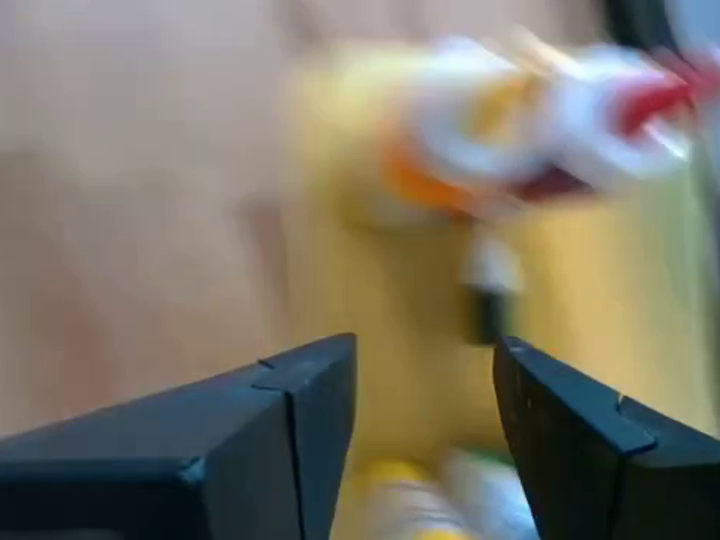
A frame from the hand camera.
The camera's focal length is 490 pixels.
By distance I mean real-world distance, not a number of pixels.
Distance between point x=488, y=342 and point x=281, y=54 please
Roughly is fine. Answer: 14 centimeters
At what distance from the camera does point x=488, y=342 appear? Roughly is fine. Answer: 20 centimeters
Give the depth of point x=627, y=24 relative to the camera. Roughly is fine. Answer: 21 centimeters
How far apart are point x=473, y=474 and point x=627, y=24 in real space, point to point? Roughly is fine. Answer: 21 centimeters
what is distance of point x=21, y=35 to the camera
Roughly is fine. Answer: 17 centimeters
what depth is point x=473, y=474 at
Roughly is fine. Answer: 17 centimeters
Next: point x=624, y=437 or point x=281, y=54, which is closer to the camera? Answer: point x=624, y=437
